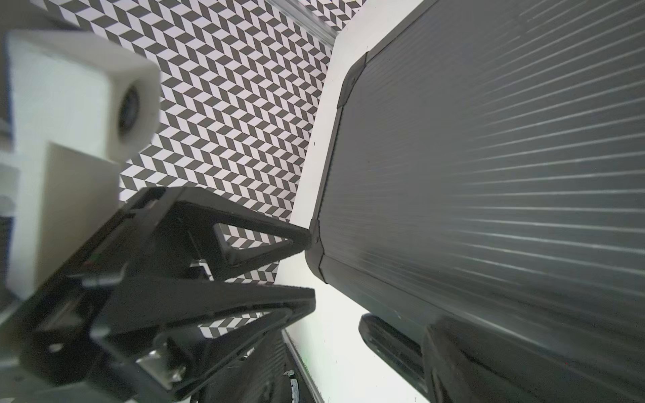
Prompt: Find the left/right offset of the large ribbed black case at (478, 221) relative to the tips of the gripper. Reply in plain English.
Response: Maybe 0.067 m right.

Prompt: How far is it, along the gripper's heading, from the fingertips to the large ribbed black case? Reply in plain English.
Response: The large ribbed black case: 0.025 m.

Prompt: Which vertical adjustment, up or down in the camera picture, aims the jaws straight at the large ribbed black case? Reply in plain English.
Response: Shift up.

